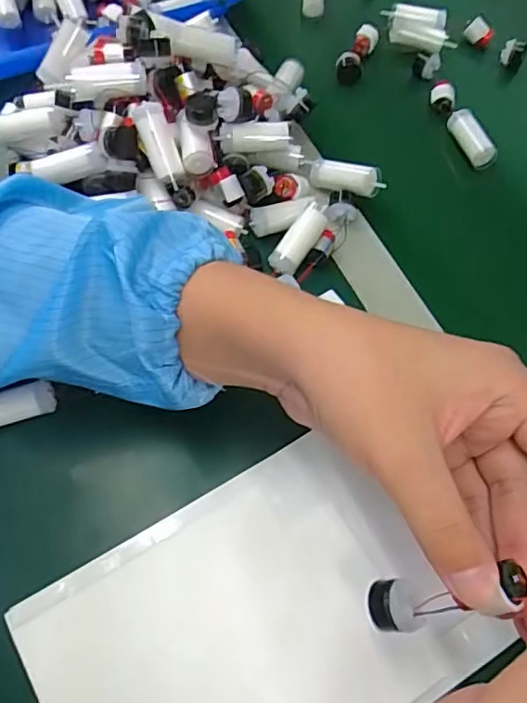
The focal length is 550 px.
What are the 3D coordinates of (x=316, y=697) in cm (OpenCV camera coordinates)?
(2.7, 17.5, 27.7)

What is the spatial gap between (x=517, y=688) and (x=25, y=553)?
0.811 ft

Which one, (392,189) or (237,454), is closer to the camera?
(237,454)

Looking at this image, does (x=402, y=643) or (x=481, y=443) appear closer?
(x=481, y=443)

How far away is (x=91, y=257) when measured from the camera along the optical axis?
0.246 metres

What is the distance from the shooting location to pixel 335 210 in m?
0.407

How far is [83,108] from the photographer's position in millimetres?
385

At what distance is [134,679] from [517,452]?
8.60 inches

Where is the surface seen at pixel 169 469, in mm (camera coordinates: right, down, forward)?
(-56, 70, 326)

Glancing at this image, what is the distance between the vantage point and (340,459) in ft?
1.059

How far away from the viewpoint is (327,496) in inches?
12.50

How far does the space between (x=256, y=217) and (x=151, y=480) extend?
200 millimetres

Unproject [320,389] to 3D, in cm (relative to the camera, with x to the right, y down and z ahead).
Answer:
(2.3, 1.5, 22.0)

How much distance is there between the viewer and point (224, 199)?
38.3cm

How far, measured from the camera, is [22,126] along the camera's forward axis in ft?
1.335

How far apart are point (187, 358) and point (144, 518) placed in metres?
0.110

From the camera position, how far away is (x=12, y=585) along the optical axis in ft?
0.964

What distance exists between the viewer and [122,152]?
36.6 centimetres

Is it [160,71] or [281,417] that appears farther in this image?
[160,71]

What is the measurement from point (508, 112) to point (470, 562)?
52.8 centimetres

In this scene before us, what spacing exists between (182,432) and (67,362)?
9.5 cm

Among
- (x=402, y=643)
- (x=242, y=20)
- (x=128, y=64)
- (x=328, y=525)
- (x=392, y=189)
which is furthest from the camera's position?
(x=392, y=189)

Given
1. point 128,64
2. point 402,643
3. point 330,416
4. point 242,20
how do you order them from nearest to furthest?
point 330,416 < point 402,643 < point 128,64 < point 242,20
